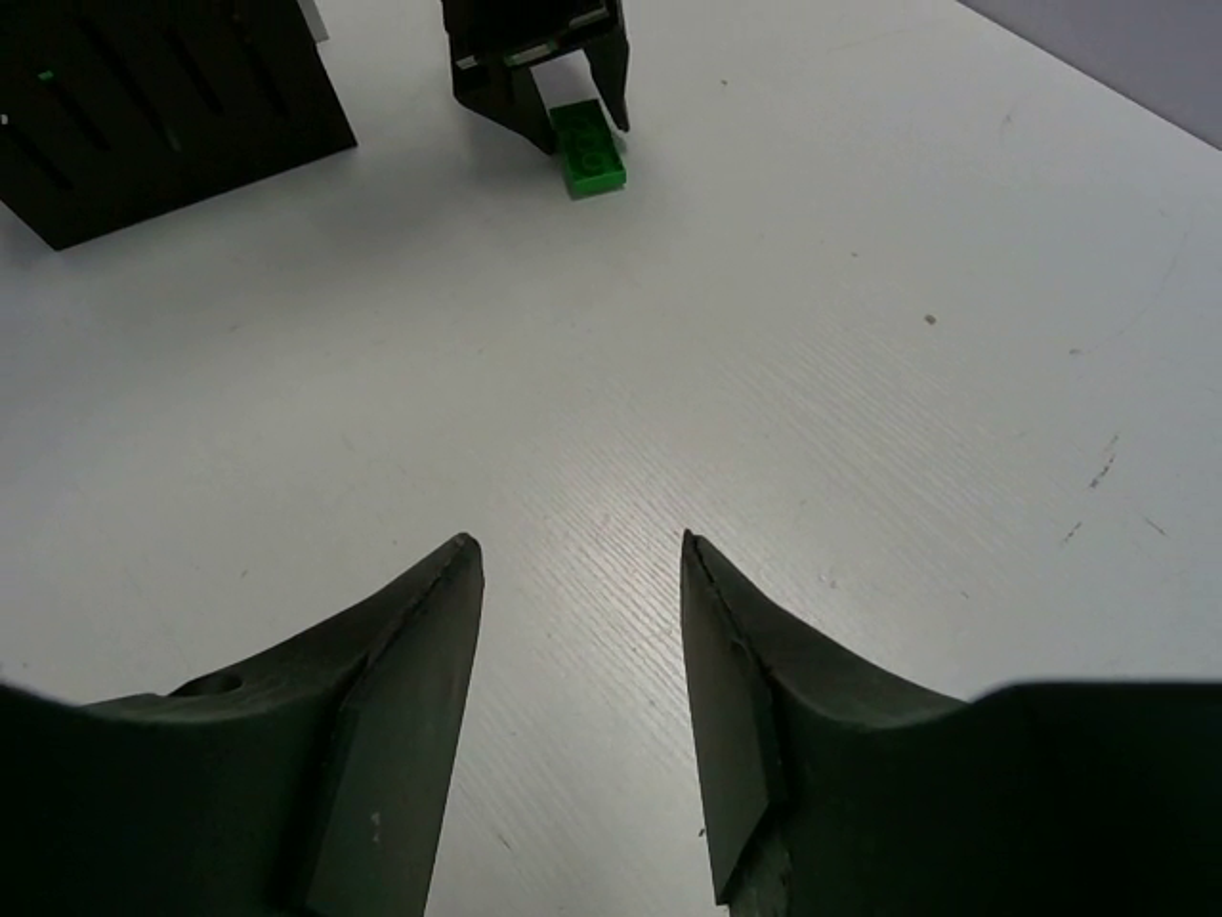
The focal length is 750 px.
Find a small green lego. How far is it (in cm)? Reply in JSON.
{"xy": [587, 142], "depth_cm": 44.2}
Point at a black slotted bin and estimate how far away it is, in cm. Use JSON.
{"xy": [142, 106], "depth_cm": 39.0}
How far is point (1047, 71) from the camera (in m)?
0.465
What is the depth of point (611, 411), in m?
0.379
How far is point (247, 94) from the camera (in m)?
0.408
